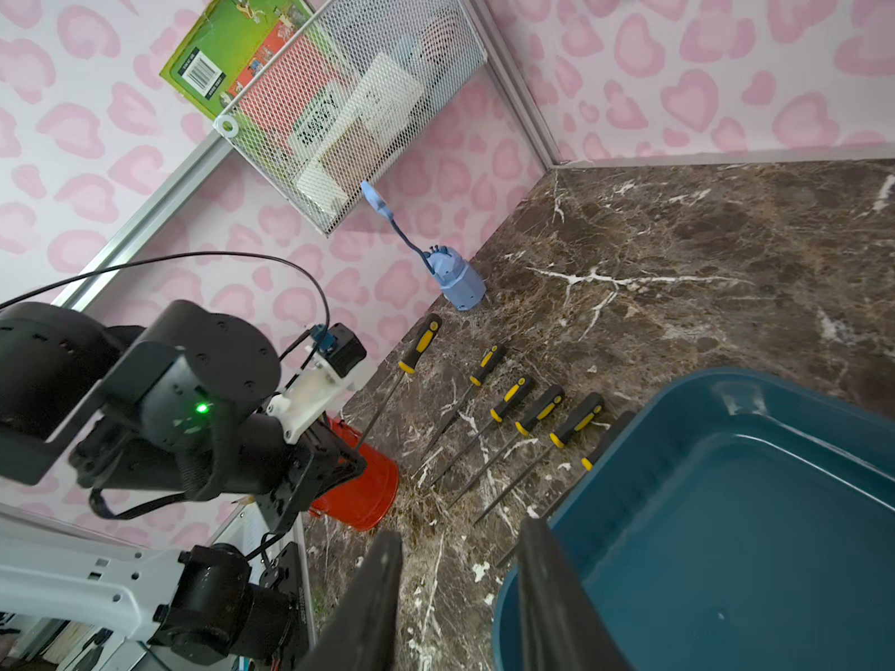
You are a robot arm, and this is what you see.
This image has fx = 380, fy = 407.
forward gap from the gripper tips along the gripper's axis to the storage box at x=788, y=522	10 centimeters
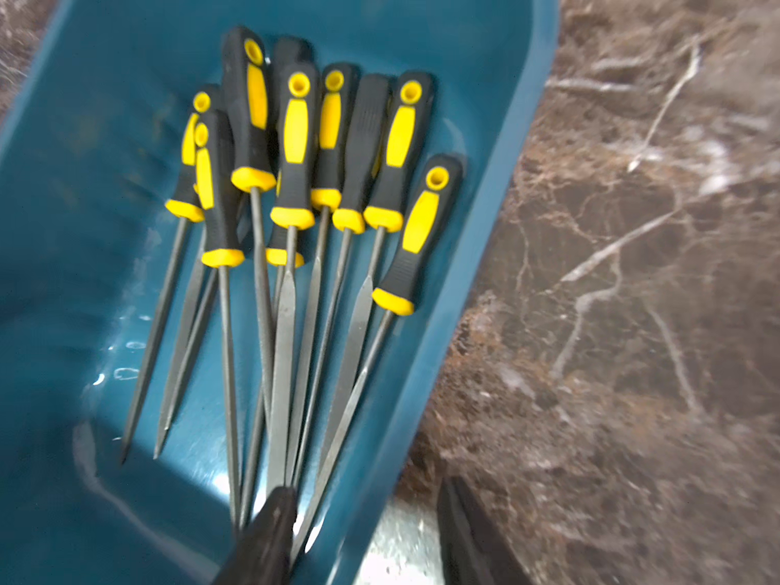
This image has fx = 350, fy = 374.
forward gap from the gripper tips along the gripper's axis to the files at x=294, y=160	9 centimeters
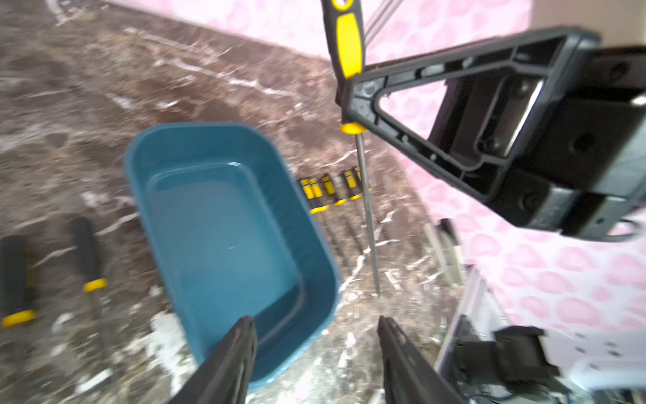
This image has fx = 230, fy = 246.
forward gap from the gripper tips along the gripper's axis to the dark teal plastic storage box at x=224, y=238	17 centimeters
